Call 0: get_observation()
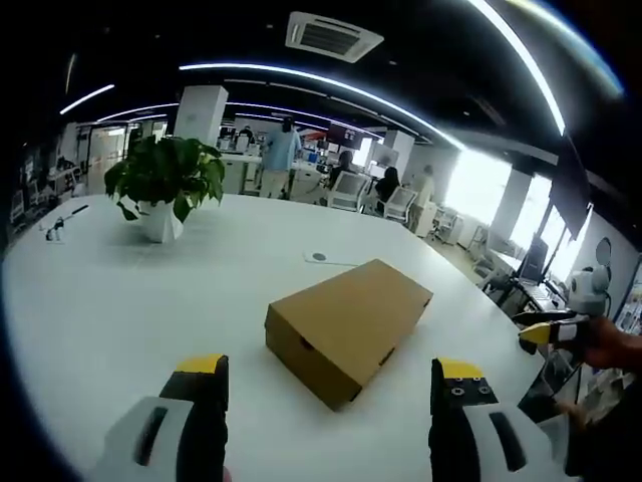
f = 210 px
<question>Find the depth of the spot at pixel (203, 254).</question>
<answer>46.8 cm</answer>
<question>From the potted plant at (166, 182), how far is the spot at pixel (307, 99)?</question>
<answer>573.2 cm</answer>
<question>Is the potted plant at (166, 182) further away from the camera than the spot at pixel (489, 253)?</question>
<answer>No</answer>
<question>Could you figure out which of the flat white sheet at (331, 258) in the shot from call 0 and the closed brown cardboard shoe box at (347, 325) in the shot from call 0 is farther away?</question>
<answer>The flat white sheet</answer>
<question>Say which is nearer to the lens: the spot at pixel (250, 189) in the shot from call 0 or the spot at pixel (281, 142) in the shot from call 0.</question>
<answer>The spot at pixel (281, 142) in the shot from call 0</answer>
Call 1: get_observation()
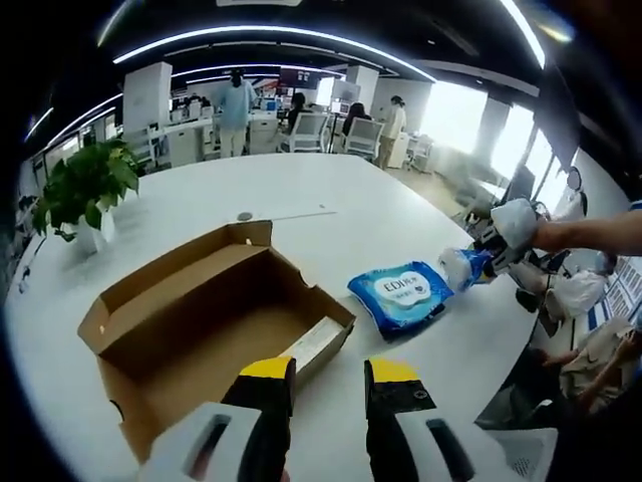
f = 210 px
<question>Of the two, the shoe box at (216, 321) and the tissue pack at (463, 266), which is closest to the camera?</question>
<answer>The shoe box</answer>
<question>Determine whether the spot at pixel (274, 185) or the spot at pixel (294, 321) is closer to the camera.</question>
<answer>The spot at pixel (294, 321)</answer>
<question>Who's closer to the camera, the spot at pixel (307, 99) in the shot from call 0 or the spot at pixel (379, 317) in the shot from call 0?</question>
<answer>The spot at pixel (379, 317) in the shot from call 0</answer>
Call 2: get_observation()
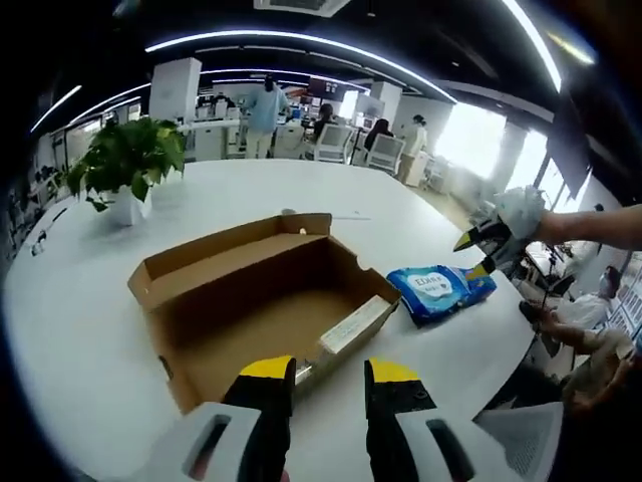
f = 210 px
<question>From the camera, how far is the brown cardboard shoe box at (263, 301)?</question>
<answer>31.7 cm</answer>
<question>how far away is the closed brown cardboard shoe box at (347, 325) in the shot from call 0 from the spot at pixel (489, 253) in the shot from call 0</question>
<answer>237.4 cm</answer>
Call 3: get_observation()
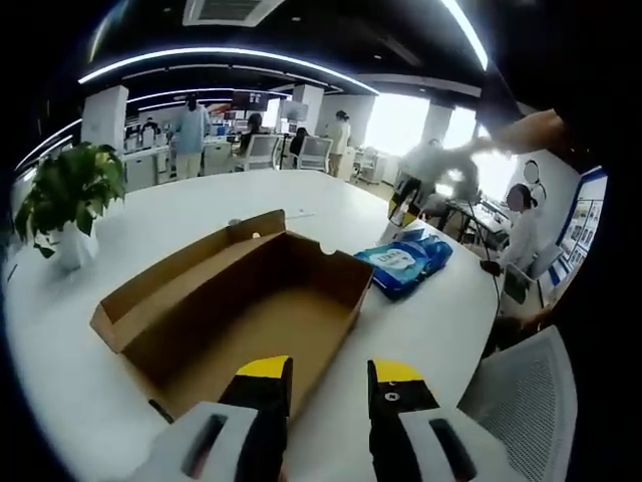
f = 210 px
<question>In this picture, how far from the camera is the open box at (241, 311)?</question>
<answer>28.4 cm</answer>
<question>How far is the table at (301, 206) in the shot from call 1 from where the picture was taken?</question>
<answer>55.8 cm</answer>
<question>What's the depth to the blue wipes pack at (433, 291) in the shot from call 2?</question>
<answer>36.2 cm</answer>
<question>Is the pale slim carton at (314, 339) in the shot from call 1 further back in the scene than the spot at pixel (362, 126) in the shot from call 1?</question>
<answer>No</answer>
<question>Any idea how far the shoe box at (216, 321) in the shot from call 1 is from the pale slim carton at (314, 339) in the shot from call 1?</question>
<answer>15.5 cm</answer>
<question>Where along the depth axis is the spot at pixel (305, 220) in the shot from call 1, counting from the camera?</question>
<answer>50.9 cm</answer>
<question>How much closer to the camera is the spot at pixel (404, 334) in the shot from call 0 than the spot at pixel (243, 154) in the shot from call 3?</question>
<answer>187.1 cm</answer>
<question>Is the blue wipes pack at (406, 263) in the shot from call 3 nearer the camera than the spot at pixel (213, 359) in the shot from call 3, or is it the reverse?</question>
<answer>The spot at pixel (213, 359) in the shot from call 3</answer>
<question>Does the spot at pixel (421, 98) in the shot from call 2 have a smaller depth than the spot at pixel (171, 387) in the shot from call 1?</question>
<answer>No</answer>
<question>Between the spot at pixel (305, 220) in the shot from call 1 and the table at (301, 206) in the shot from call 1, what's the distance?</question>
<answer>7.2 cm</answer>
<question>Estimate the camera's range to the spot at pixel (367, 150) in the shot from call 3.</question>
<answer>391.8 cm</answer>
